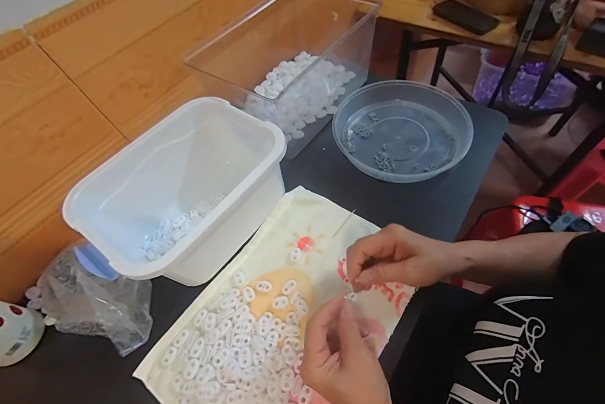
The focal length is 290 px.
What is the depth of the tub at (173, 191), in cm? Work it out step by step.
Opposite edges: (267, 122), (122, 276)
Actual span ≈ 31.1 cm
Apparent span = √((267 - 122)² + (276 - 122)²) = 212 px
Depth = focal length · actual span / apparent span = 290 · 31.1 / 212 = 42.5 cm
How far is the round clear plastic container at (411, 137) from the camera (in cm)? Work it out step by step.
Opposite edges: (332, 131), (473, 131)
Actual span ≈ 25.7 cm
Apparent span = 473 - 332 = 141 px
Depth = focal length · actual span / apparent span = 290 · 25.7 / 141 = 52.9 cm
